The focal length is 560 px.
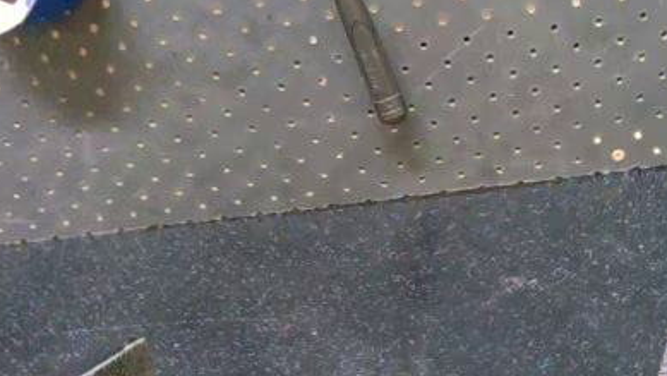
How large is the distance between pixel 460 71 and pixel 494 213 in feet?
0.30

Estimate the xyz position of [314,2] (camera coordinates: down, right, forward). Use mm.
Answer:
(-107, -10, 326)

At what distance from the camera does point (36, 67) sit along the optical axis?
14.75 inches

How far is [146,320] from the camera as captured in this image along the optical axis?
1.149ft

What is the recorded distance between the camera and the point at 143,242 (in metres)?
0.41

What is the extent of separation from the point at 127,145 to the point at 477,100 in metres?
0.23

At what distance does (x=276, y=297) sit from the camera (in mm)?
339

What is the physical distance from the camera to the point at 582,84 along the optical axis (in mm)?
327

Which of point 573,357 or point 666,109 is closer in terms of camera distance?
point 573,357

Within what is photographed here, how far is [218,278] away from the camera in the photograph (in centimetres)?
36.5

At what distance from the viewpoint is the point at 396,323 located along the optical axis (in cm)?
30.0

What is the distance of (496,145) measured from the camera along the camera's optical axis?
35.5 cm

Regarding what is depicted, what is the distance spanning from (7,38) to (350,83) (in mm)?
210

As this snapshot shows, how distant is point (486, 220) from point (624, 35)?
0.457 ft

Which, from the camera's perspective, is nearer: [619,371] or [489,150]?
[619,371]

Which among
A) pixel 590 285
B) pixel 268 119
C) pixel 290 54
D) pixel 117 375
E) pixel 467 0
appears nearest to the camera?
pixel 117 375

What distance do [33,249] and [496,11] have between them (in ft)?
1.20

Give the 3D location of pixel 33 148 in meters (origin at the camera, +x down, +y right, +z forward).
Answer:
(-0.027, -0.200, 0.407)

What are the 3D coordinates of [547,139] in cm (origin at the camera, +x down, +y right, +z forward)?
(-3.1, 13.9, 34.8)

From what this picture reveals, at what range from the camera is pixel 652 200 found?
0.33 metres

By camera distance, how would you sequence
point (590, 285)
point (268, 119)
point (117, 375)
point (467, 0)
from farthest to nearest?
point (268, 119) > point (467, 0) > point (590, 285) > point (117, 375)

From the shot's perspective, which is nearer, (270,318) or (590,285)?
(590,285)

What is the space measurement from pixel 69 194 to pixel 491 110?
29.9 cm
